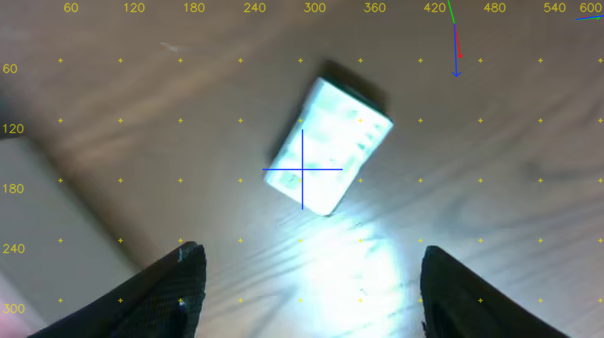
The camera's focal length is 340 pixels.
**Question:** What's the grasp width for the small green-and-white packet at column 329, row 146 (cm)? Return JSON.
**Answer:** {"answer_cm": 5.6}

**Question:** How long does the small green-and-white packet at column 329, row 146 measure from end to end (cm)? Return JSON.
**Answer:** {"answer_cm": 8.6}

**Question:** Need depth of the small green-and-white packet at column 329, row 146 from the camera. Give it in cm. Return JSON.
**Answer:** {"answer_cm": 24.3}

